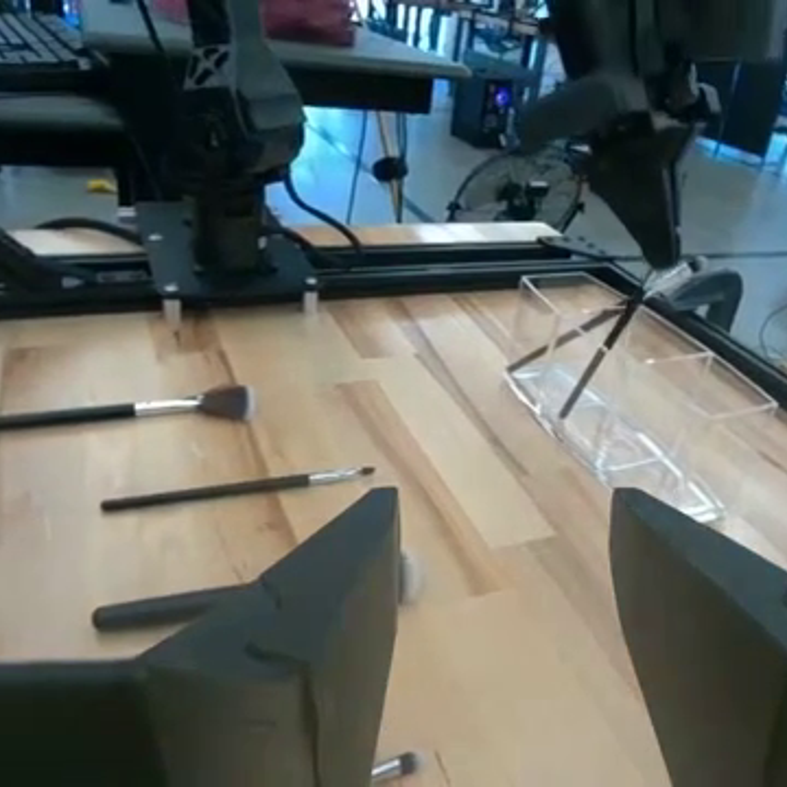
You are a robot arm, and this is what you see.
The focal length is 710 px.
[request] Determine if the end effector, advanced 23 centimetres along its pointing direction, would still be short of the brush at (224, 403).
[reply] yes
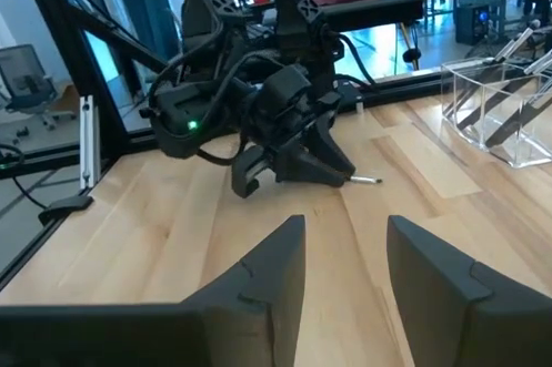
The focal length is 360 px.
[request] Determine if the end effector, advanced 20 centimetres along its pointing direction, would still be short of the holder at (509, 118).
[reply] yes
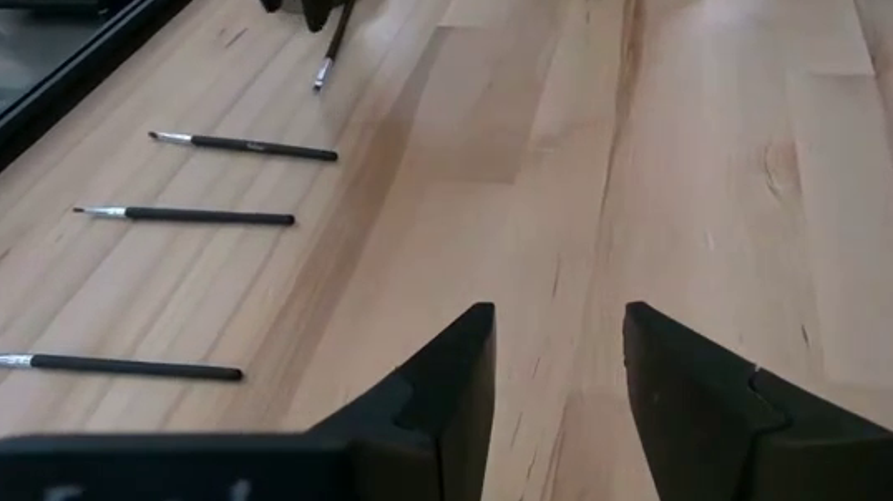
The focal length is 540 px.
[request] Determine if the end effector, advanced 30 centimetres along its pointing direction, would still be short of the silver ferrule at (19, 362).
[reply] no
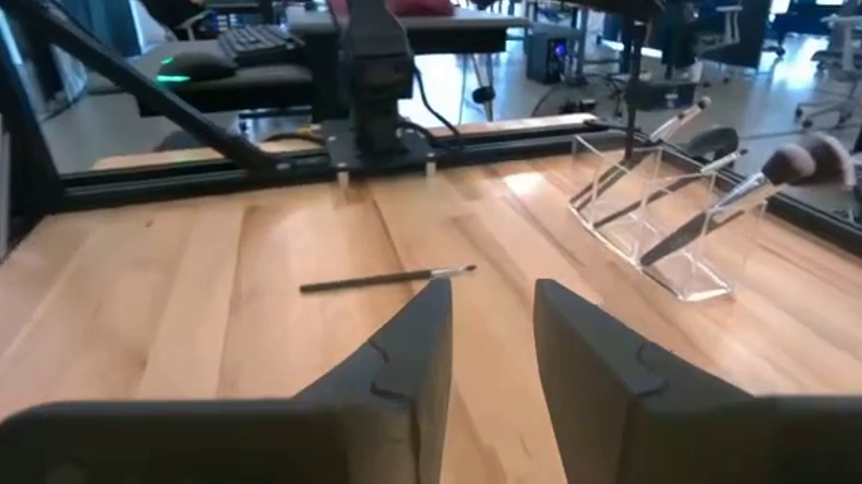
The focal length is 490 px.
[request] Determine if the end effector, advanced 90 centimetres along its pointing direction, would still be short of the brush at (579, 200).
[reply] no
